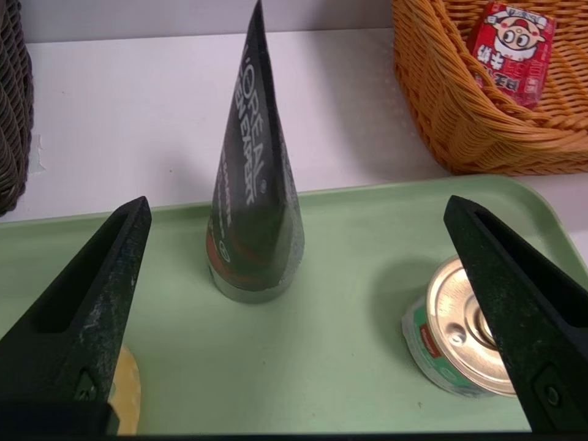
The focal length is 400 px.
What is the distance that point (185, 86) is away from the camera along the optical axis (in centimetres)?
28.6

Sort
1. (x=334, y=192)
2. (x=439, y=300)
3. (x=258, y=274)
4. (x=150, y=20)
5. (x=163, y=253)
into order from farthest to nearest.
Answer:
(x=150, y=20) → (x=334, y=192) → (x=163, y=253) → (x=439, y=300) → (x=258, y=274)

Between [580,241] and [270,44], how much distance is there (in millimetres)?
257

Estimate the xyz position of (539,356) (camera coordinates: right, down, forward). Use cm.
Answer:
(4.9, 2.7, 8.3)

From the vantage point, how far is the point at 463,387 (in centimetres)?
18.9

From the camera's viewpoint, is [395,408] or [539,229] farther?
[539,229]

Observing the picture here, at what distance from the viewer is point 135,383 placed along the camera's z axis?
17.7 cm

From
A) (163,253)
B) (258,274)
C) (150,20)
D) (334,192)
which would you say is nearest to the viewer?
(258,274)

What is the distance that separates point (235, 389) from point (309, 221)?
4.05 inches

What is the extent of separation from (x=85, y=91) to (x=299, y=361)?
23.5 centimetres

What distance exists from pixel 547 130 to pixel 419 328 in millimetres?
107

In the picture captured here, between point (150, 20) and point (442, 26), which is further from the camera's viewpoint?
point (150, 20)

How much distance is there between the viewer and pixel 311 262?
228 mm

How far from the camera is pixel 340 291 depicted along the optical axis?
22.2 centimetres

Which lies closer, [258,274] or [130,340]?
[258,274]

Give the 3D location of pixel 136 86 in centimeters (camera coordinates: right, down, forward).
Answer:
(-11.6, -9.8, 28.0)

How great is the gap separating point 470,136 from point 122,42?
26.0 cm

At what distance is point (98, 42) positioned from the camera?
0.966 ft

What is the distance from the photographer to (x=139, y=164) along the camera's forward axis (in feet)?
0.818

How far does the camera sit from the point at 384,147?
28.4cm

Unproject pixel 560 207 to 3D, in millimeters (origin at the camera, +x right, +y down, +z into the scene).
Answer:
(174, -9, 271)

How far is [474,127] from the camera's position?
21.1 cm

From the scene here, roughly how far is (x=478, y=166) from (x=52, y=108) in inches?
11.32
